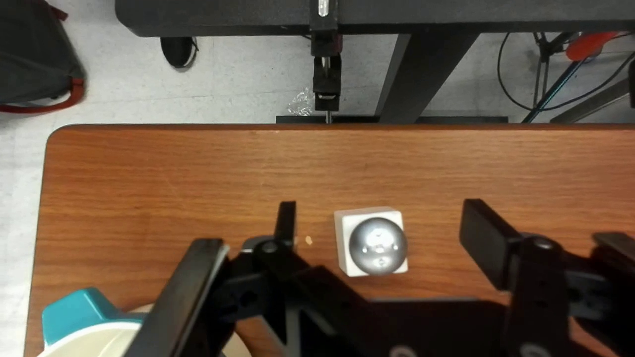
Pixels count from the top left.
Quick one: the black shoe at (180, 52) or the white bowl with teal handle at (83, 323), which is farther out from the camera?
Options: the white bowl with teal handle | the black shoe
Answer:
the black shoe
